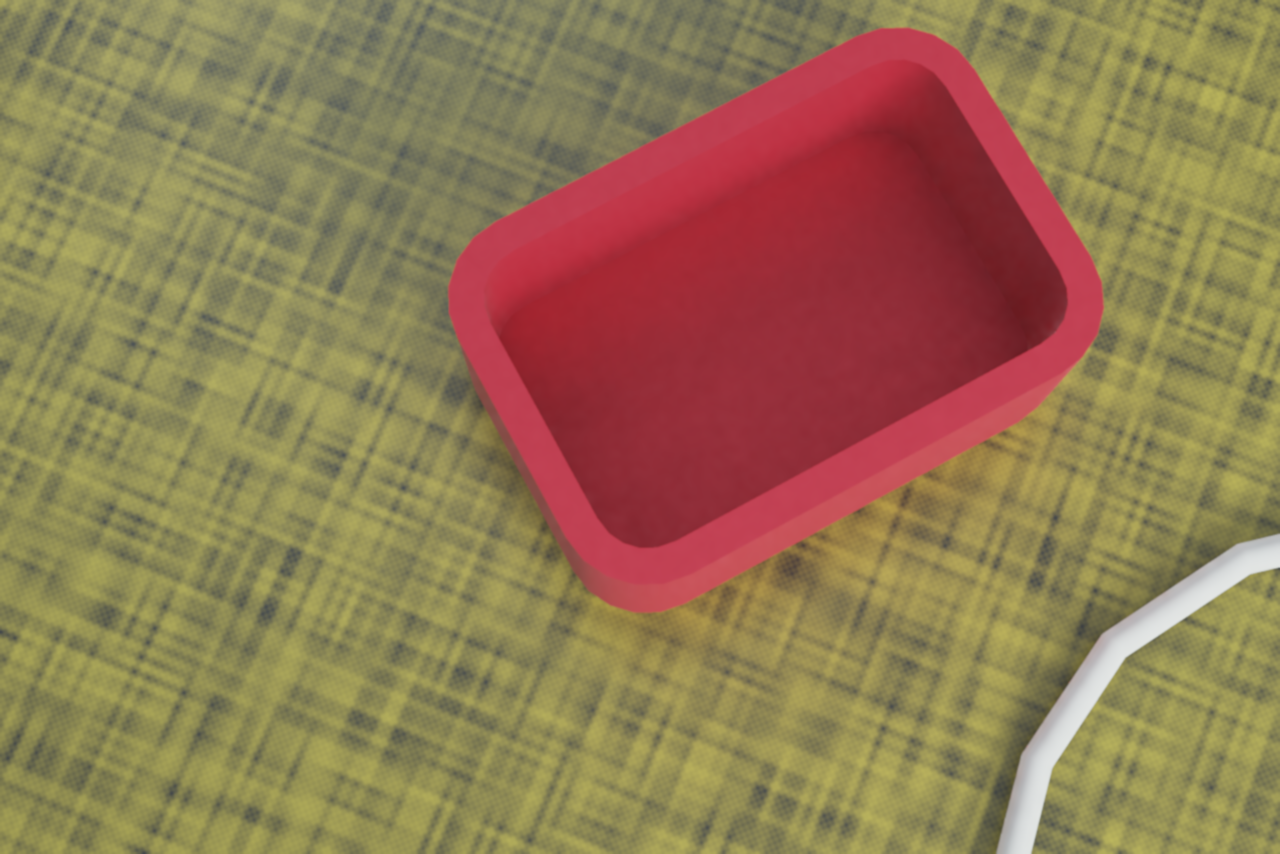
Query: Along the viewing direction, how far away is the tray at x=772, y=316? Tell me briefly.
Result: It's 35.2cm away.
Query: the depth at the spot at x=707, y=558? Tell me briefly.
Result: The camera is 30.9cm from the spot at x=707, y=558.
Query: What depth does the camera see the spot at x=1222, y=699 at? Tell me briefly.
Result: Approximately 34.0cm.
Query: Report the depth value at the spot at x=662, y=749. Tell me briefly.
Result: It's about 33.8cm away.
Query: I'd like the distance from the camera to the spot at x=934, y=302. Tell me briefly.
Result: Around 35.3cm.
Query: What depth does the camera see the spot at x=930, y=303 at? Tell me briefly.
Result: That's 35.3cm.
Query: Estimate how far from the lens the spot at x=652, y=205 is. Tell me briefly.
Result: Somewhere near 33.6cm.
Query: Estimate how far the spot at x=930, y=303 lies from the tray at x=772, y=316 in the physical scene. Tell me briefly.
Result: They're about 2.9cm apart.
